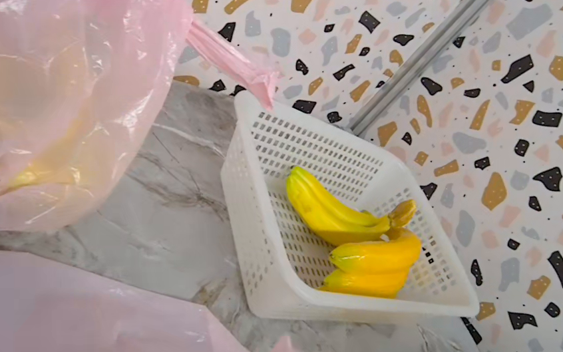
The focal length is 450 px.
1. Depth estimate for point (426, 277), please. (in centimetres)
The camera is 64.0 centimetres from point (426, 277).
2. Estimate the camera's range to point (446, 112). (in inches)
Depth: 33.5 inches.
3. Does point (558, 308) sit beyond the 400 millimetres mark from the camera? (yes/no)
yes
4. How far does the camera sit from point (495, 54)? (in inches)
31.3 inches or so.
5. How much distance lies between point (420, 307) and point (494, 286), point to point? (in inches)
14.7 inches or so.
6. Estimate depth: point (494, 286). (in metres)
Maybe 0.777 metres.
